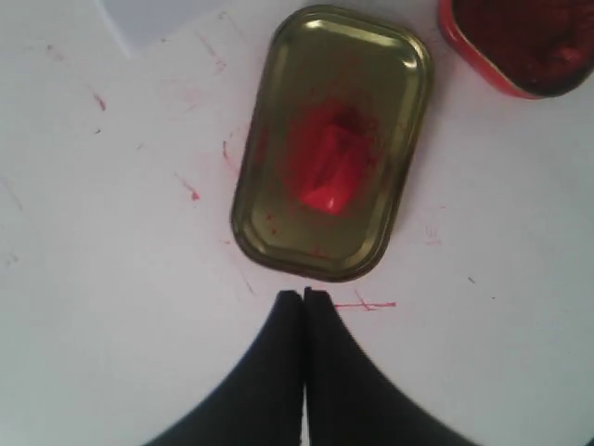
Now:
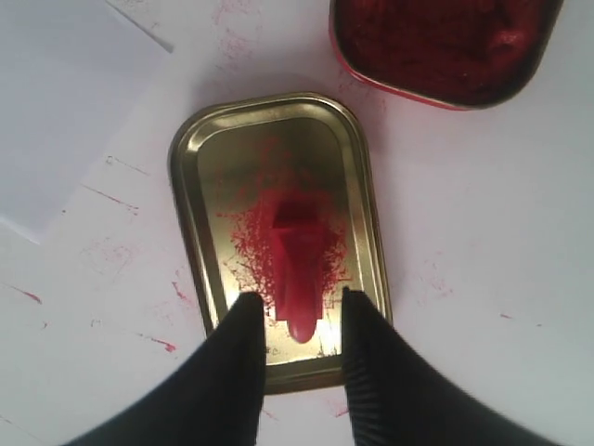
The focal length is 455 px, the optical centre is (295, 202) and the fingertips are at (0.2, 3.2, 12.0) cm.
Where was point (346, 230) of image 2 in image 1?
[380, 158]
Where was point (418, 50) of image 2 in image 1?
[502, 35]
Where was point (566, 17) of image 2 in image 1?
out of view
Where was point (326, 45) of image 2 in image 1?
[431, 1]
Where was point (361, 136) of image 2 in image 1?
[428, 85]
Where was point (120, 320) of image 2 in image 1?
[164, 154]
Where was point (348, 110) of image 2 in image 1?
[428, 59]
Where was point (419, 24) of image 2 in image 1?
[511, 16]
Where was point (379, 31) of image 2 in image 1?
[480, 10]
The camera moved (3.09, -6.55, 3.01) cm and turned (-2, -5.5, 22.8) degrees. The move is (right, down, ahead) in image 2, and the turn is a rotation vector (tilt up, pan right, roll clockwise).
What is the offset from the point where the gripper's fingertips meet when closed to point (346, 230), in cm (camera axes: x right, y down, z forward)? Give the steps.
Match in image 1: (380, 158)
Lens distortion: small
Without the rotation = (380, 158) rotated by (2, 5.5, -22.8) degrees = (398, 102)
Shift in y = 102 - 230 = -128 px
Pixels from centre = 102 - 202 = -100 px
Depth = (focal length · move down - pixels from centre · move ahead) / shift = (455 · (-6.55) - (-100) · 3.01) / (-128) = (-2980.25 - (-301)) / (-128) = -2679.25 / (-128) = 20.9 cm
Right of the camera = (x - centre x) · depth / focal length = (346 - 295) · 20.9 / 455 = 2.3 cm
Down from the camera = (y - centre y) · depth / focal length = (230 - 202) · 20.9 / 455 = 1.3 cm
From the fingertips = (right, down, depth) - fingertips = (2.3, 1.3, 20.9) - (0.2, 3.2, 12.0) = (2.1, -1.9, 8.9) cm
Would the fingertips close on that exact spot? no
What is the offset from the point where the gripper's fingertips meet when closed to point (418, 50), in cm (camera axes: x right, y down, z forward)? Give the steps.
Match in image 1: (502, 35)
Lens distortion: small
Without the rotation = (502, 35) rotated by (2, 5.5, -22.8) degrees = (469, -71)
Shift in y = -71 - 50 = -121 px
Pixels from centre = -71 - 202 = -273 px
Depth = (focal length · move down - pixels from centre · move ahead) / shift = (455 · (-6.55) - (-273) · 3.01) / (-121) = (-2980.25 - (-821.73)) / (-121) = -2158.52 / (-121) = 17.8 cm
Right of the camera = (x - centre x) · depth / focal length = (418 - 295) · 17.8 / 455 = 4.8 cm
Down from the camera = (y - centre y) · depth / focal length = (50 - 202) · 17.8 / 455 = -5.9 cm
From the fingertips = (right, down, depth) - fingertips = (4.8, -5.9, 17.8) - (0.2, 3.2, 12.0) = (4.6, -9.1, 5.8) cm
Would the fingertips close on that exact spot? no
